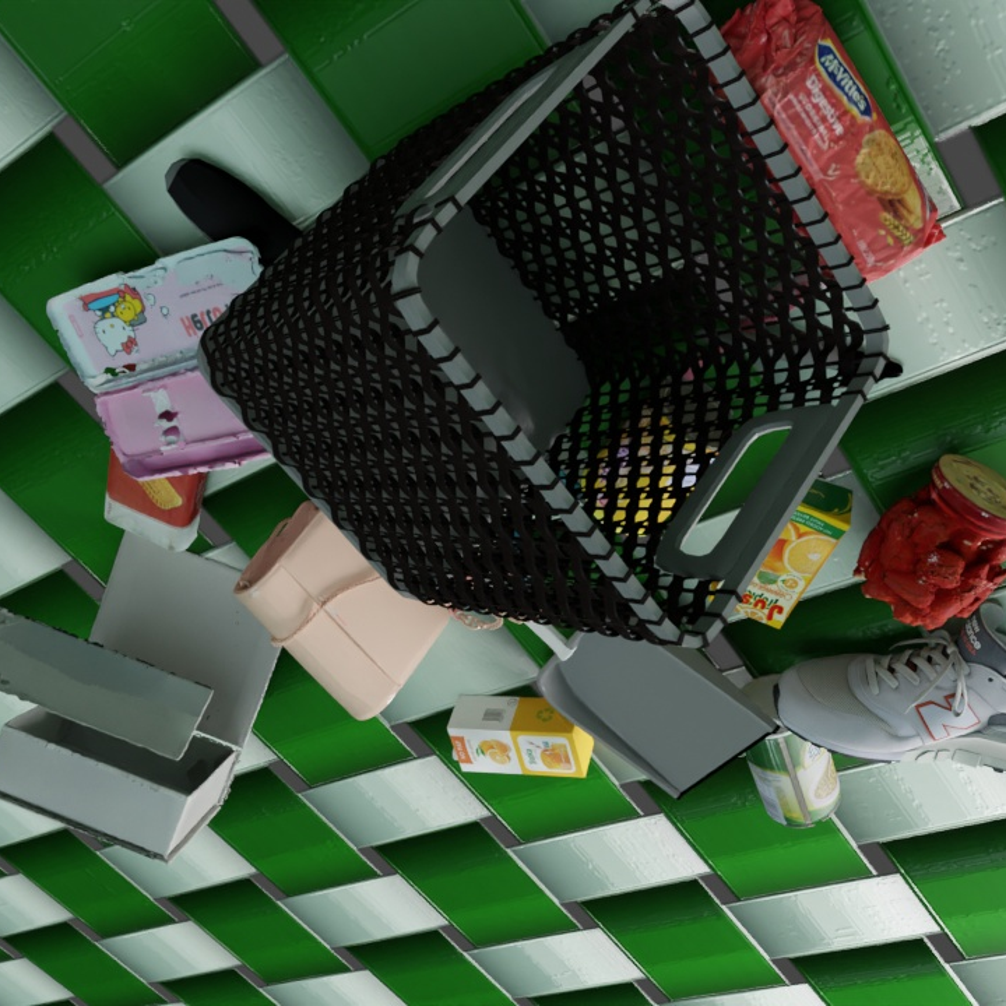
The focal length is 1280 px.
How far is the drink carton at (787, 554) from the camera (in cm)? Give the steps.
Edge pixels: (842, 486), (756, 621)
True size across the line of sight ≈ 11.7 cm
Size in pixels = sqrt((842 - 756)^2 + (621 - 486)^2) = 160 px
Distance = focal length * true size / size in pixels = 1280 * 11.7 / 160 = 93.6 cm
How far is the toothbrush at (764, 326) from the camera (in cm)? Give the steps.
Edge pixels: (690, 363), (815, 363)
True size across the line of sight ≈ 8.1 cm
Size in pixels = 815 - 690 = 125 px
Distance = focal length * true size / size in pixels = 1280 * 8.1 / 125 = 82.9 cm
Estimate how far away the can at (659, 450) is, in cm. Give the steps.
Edge pixels: (713, 394), (603, 526)
True size across the line of sight ≈ 11.9 cm
Size in pixels = sqrt((713 - 603)^2 + (526 - 394)^2) = 172 px
Distance = focal length * true size / size in pixels = 1280 * 11.9 / 172 = 88.6 cm
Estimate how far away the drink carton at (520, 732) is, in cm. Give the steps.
Edge pixels: (448, 733), (594, 740)
True size across the line of sight ≈ 13.0 cm
Size in pixels = sqrt((594 - 448)^2 + (740 - 733)^2) = 146 px
Distance = focal length * true size / size in pixels = 1280 * 13.0 / 146 = 114.0 cm
